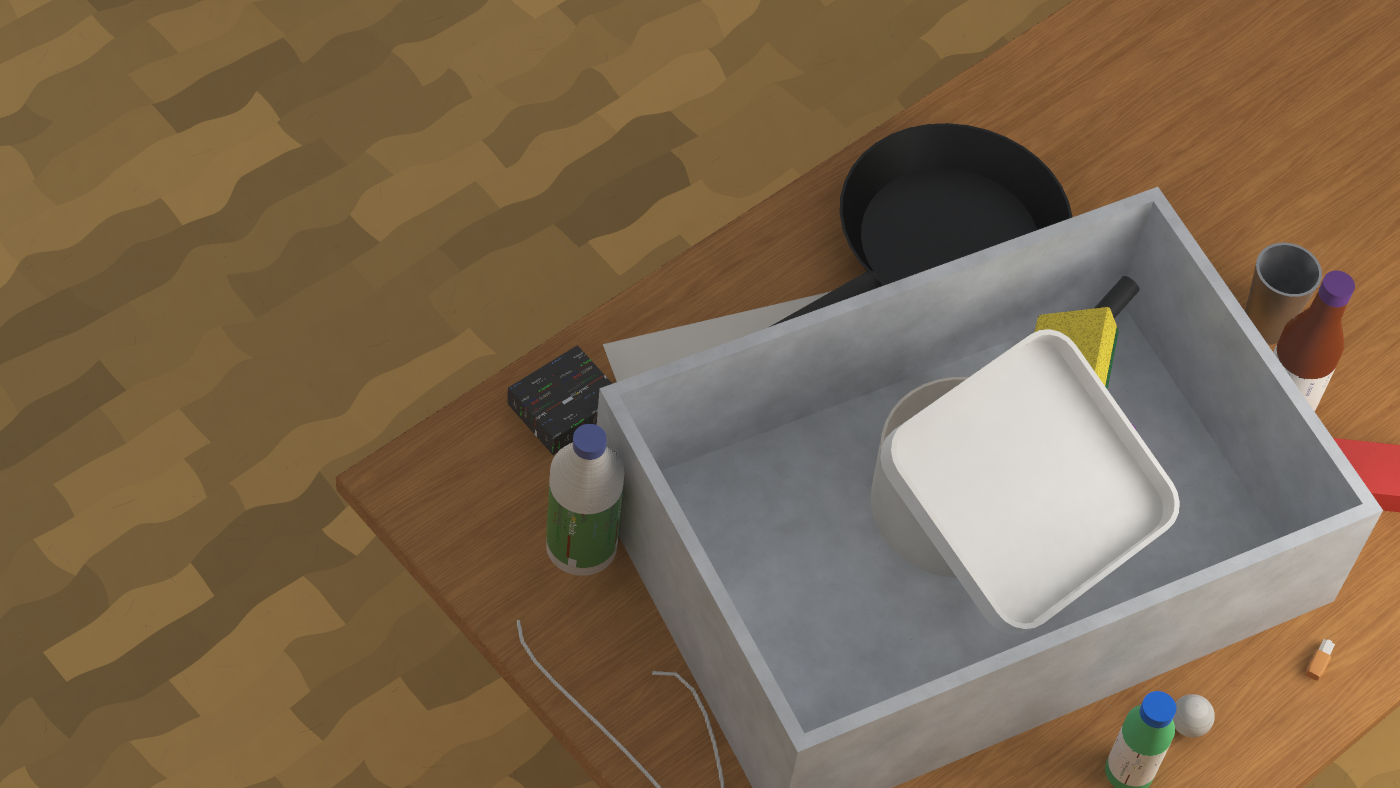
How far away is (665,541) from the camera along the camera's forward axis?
2.533 metres

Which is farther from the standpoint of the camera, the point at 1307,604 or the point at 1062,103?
the point at 1062,103

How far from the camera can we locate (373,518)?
2669 millimetres

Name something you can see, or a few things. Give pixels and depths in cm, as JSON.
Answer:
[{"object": "box", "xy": [559, 398], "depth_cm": 272.1}, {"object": "cup", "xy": [1281, 287], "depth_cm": 285.0}]

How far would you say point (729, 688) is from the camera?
2503 millimetres

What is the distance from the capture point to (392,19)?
3.810m

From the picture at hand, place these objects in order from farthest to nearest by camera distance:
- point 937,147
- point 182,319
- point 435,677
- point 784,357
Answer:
1. point 182,319
2. point 435,677
3. point 937,147
4. point 784,357

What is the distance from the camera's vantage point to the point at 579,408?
271.6 centimetres

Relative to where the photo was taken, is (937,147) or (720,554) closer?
(720,554)

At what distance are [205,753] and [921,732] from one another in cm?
105.2

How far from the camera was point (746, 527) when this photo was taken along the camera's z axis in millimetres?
2689

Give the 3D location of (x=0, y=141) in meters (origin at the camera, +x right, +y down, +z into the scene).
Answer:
(-0.908, -0.328, 3.648)

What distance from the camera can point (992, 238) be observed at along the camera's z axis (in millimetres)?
2899

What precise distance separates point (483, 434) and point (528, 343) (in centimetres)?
81.5

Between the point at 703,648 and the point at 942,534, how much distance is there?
239 mm

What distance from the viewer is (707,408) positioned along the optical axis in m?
2.658

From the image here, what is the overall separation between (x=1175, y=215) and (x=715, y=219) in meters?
1.042

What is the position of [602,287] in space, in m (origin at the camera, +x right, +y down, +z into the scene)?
(-0.125, -0.136, 3.592)
